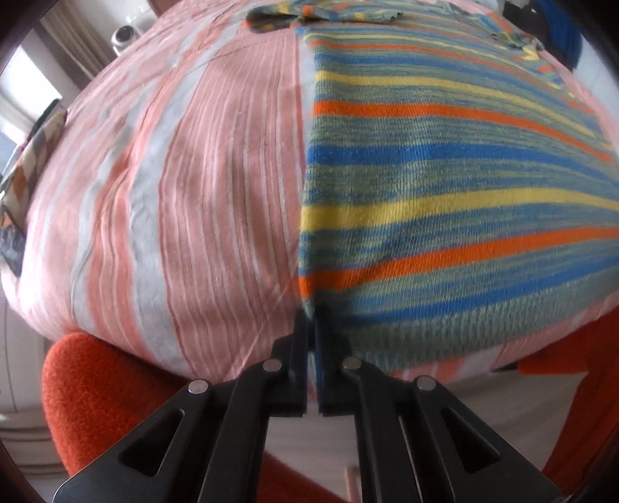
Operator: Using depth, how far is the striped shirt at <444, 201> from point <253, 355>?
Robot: about 0.117 metres
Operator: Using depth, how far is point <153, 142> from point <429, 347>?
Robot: about 0.213 metres
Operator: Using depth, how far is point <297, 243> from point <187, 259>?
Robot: about 0.055 metres
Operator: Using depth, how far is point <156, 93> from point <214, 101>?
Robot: about 0.091 metres
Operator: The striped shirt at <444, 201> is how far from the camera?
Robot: about 0.098 metres
